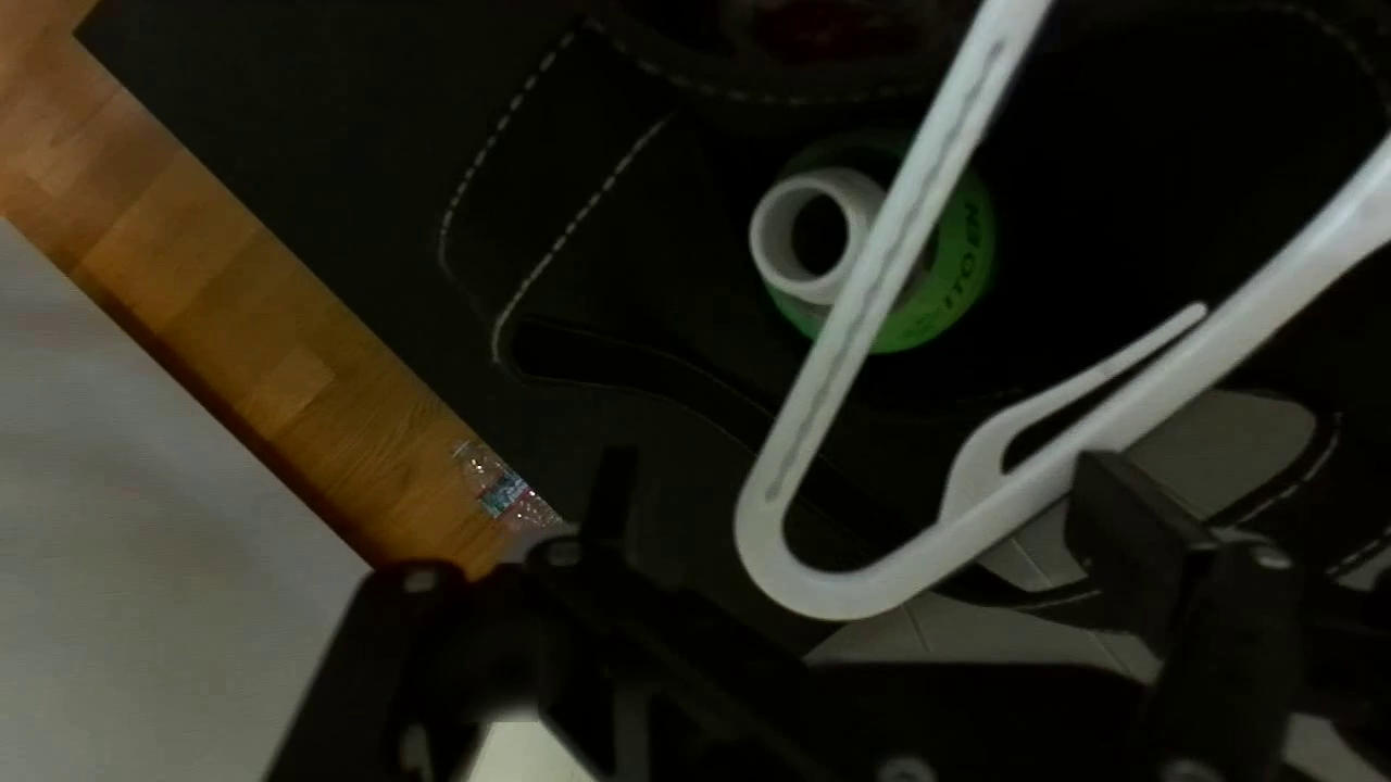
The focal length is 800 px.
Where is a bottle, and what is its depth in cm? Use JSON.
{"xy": [509, 501], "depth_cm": 96.0}
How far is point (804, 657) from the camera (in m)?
0.552
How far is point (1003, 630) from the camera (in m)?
0.459
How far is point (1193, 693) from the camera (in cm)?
8.1
